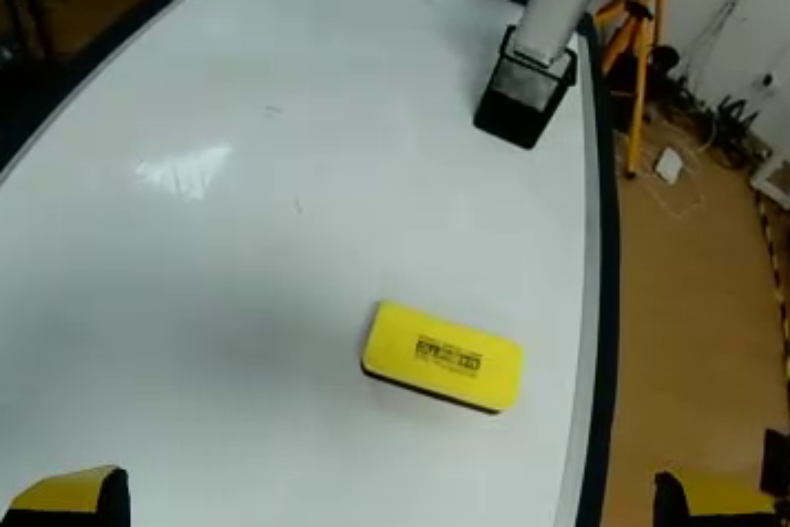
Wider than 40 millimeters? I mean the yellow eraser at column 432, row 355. Yes.
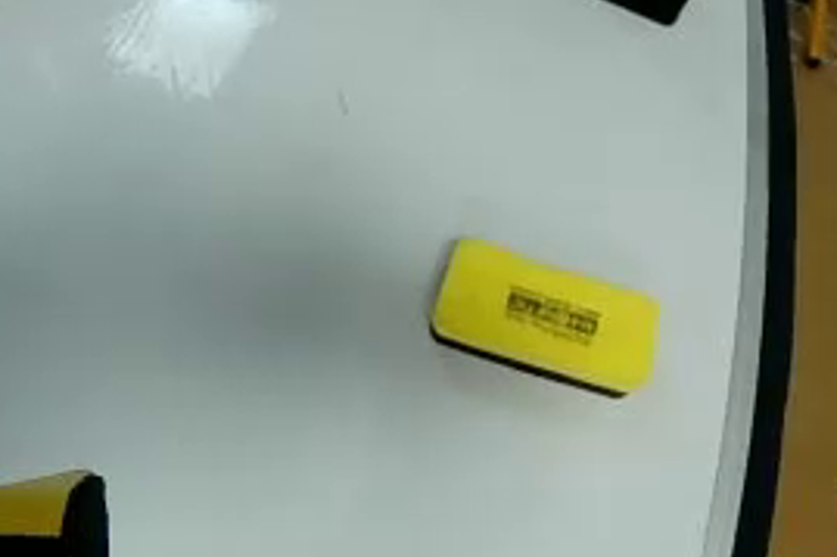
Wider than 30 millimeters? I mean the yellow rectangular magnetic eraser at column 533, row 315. Yes.
